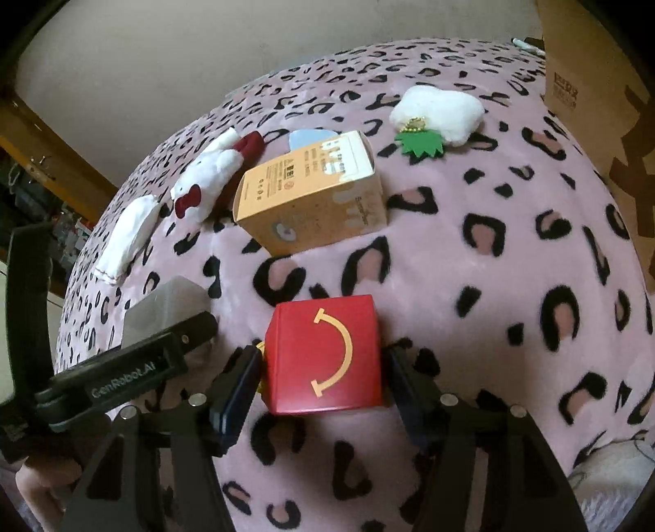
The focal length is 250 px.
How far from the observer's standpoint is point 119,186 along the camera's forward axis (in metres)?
1.325

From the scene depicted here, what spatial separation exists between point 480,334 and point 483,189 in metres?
0.093

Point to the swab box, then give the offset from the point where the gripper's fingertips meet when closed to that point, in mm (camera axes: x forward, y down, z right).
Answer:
(163,310), offset (14, -18, -106)

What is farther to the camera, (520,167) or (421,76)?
(421,76)

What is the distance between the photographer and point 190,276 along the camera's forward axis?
193mm

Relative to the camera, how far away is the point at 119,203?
1.487 feet

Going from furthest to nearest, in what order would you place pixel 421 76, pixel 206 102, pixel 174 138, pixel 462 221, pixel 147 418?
1. pixel 206 102
2. pixel 174 138
3. pixel 421 76
4. pixel 462 221
5. pixel 147 418

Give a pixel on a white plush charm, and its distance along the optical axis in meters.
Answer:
(438,110), 0.136 meters

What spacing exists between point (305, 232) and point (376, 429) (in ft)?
0.373

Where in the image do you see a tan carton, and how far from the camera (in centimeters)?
(310, 196), 12.2 centimeters

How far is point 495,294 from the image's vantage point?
0.349 feet

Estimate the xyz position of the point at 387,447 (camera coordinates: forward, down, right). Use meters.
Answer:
(0.099, 0.078, 0.031)

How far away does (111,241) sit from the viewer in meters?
0.239

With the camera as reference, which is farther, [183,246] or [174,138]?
[174,138]

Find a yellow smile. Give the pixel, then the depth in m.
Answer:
[348, 348], 0.101 m

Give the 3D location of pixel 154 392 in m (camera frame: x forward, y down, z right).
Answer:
(0.162, 0.091, -0.140)

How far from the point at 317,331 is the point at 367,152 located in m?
0.094

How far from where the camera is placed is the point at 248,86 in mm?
420

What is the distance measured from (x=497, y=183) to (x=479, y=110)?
6.7 cm

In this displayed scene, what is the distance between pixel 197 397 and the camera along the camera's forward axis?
7.6 cm

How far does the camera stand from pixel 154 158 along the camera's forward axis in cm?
48.9

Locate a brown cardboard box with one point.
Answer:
(593, 82)
